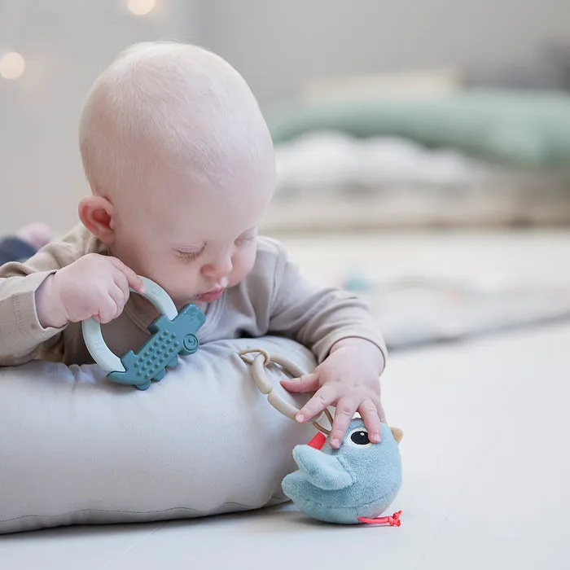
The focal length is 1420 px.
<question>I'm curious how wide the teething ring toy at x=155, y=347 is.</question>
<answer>0.084 m</answer>
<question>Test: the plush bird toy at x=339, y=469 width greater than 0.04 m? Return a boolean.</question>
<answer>true</answer>
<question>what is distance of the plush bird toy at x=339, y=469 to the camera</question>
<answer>1.003 m</answer>
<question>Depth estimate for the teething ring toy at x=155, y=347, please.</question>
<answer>1.047 m</answer>
